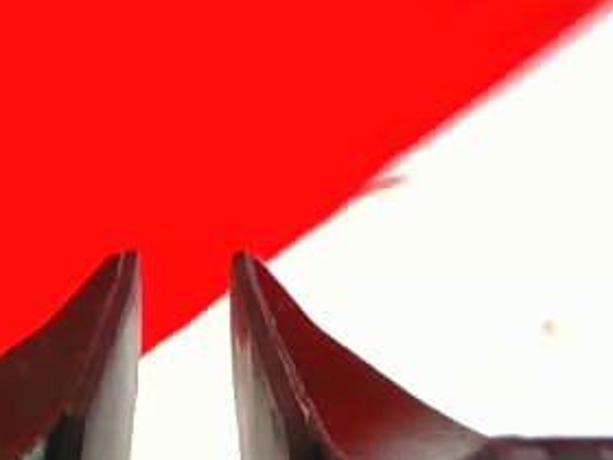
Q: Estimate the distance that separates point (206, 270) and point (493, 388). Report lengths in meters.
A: 0.118 m
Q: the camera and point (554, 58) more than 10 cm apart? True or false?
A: true
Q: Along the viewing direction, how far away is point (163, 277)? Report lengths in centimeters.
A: 22.5 cm
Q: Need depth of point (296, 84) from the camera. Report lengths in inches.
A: 7.5 in
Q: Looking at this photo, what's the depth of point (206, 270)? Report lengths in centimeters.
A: 22.6 cm
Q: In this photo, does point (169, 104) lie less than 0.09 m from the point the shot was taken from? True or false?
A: false
